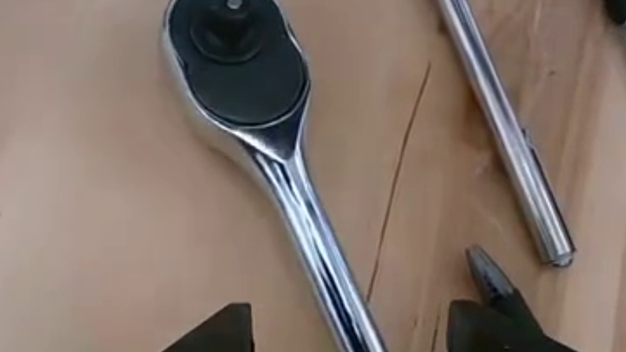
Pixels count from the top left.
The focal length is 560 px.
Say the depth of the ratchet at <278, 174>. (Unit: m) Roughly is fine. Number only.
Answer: 0.15
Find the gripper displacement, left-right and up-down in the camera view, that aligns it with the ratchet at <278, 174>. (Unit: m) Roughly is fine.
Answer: left: 0.02; up: 0.02
